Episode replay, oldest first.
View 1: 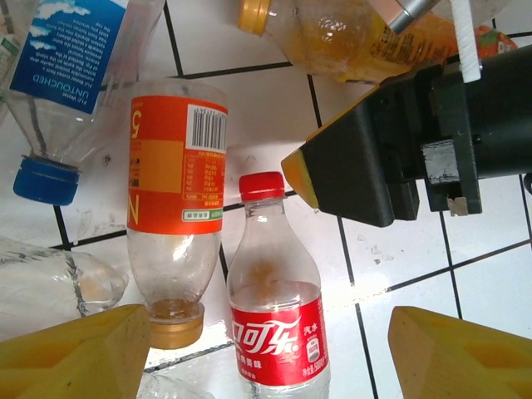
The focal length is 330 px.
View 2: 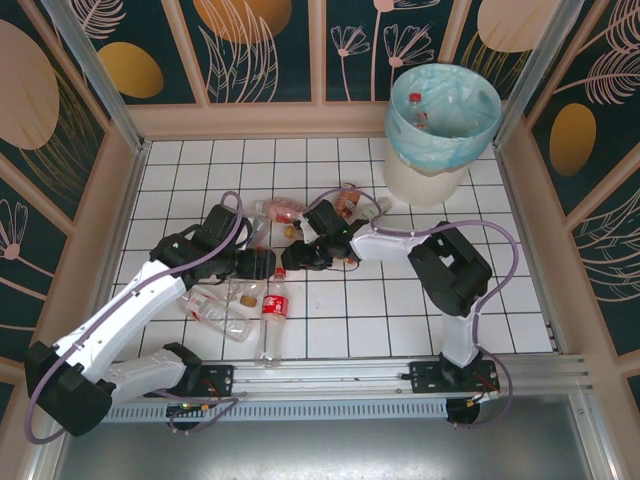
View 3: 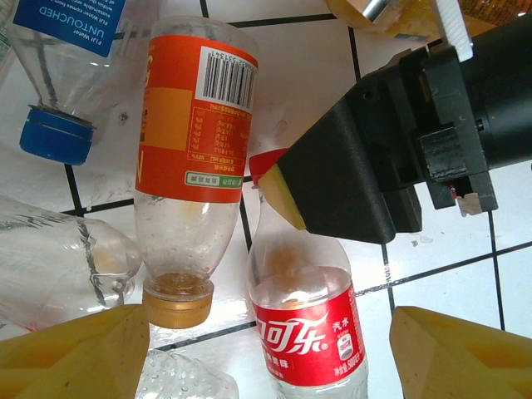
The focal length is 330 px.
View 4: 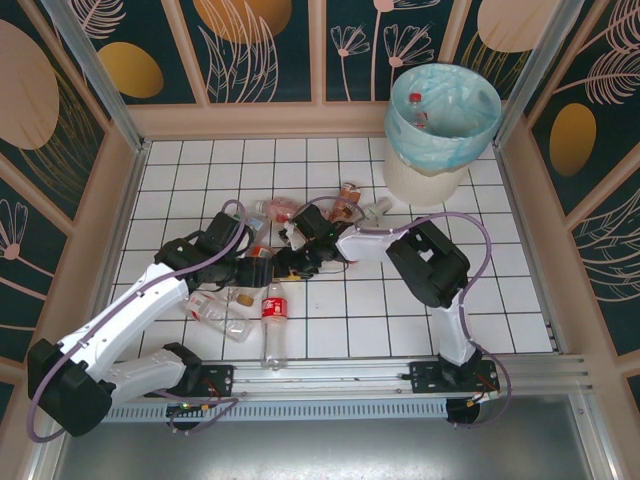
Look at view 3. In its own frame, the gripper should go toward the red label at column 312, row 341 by 2.3cm right and 7.1cm down.
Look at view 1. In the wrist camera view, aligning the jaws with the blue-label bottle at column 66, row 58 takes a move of 10.5cm left and 6.4cm up.
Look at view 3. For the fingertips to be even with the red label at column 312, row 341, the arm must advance 5.4cm.
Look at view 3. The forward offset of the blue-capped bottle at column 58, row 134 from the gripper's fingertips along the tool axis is 8.8cm.
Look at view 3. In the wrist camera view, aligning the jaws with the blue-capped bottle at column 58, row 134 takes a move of 10.2cm left and 3.1cm up.
